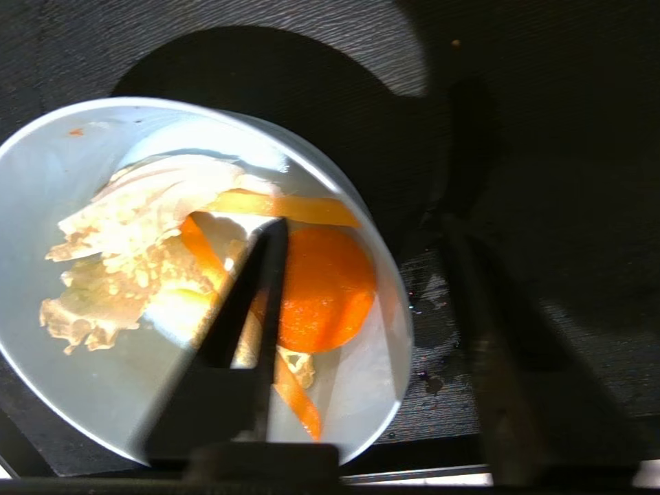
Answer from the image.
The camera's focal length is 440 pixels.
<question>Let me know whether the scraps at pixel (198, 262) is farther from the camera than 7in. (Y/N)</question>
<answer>N</answer>
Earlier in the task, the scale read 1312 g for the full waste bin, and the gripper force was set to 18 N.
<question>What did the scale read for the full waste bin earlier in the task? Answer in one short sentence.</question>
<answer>The scale read 1312 g.</answer>
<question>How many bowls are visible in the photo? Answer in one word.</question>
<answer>One</answer>
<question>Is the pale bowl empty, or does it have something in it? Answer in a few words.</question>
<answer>It has food scraps in it</answer>
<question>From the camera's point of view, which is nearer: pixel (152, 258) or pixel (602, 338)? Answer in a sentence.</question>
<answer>Pixel (152, 258) is closest.</answer>
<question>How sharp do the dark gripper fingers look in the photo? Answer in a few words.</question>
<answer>Blurry and out of focus</answer>
